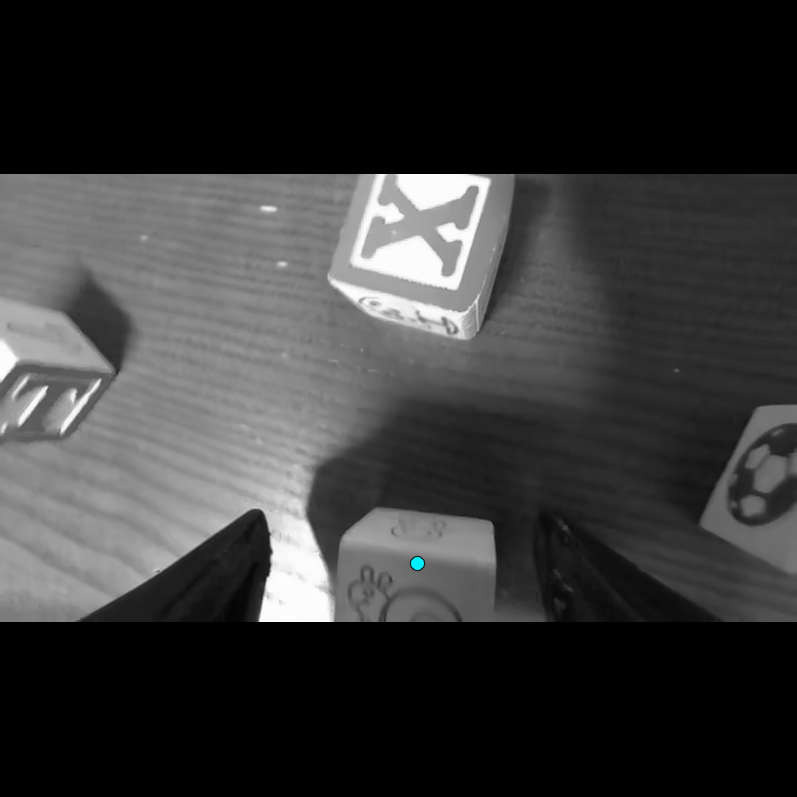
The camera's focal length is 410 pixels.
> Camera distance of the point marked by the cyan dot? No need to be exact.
3 inches
